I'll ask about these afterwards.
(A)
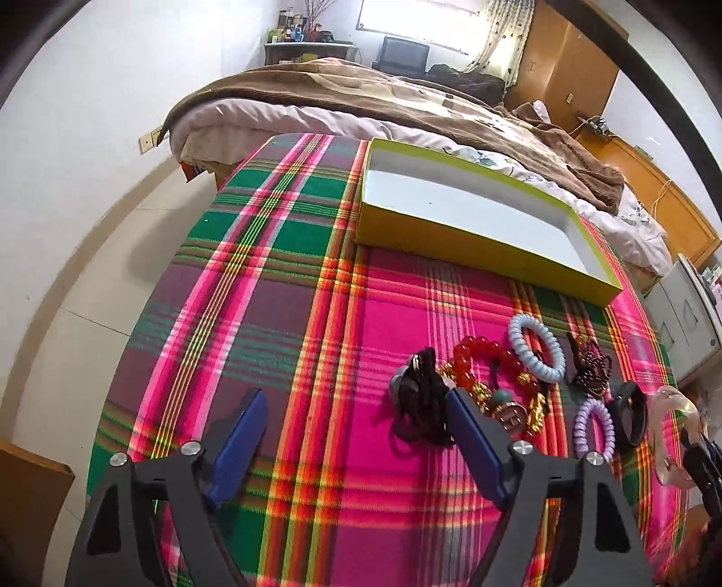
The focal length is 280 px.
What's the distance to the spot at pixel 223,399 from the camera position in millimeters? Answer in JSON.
{"answer_mm": 118}

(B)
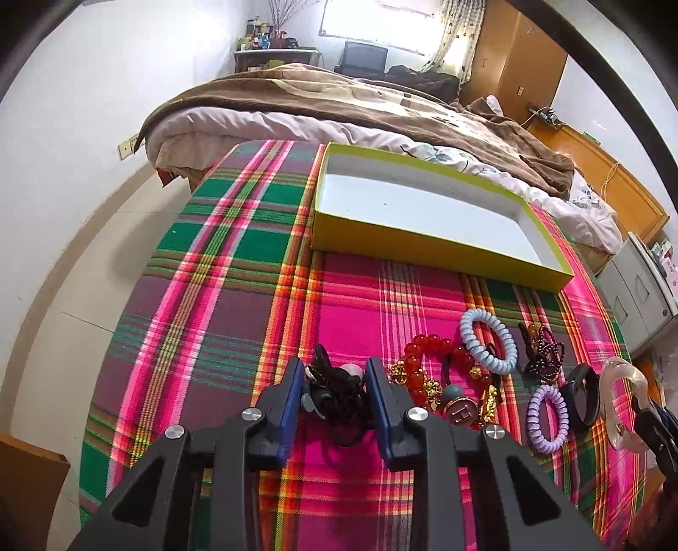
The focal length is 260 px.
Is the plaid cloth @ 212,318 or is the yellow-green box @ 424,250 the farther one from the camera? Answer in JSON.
{"answer": "yellow-green box"}

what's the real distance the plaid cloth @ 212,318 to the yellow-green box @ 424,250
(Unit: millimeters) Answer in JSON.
{"answer_mm": 155}

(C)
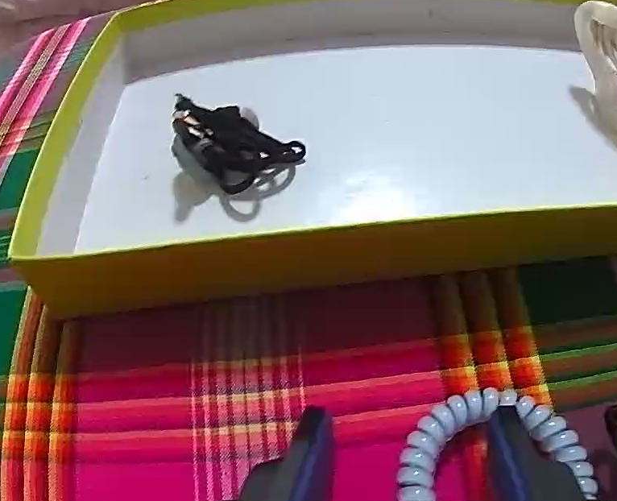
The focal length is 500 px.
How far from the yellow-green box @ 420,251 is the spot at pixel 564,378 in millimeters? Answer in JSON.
{"answer_mm": 57}

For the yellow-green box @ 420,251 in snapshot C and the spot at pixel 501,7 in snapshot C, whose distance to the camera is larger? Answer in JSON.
{"answer": "spot at pixel 501,7 in snapshot C"}

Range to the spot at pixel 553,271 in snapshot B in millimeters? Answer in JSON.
{"answer_mm": 188}

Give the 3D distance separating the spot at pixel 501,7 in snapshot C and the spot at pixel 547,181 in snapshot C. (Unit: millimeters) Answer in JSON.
{"answer_mm": 113}

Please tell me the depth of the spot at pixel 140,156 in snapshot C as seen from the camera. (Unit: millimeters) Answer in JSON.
{"answer_mm": 195}

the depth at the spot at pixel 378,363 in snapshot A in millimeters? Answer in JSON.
{"answer_mm": 144}

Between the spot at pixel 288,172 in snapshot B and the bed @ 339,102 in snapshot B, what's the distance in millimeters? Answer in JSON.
{"answer_mm": 680}

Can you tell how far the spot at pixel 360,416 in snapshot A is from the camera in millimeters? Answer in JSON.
{"answer_mm": 126}

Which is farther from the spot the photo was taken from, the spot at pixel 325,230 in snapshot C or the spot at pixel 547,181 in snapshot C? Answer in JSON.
{"answer": "spot at pixel 547,181 in snapshot C"}

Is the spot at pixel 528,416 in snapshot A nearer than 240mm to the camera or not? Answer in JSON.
{"answer": true}

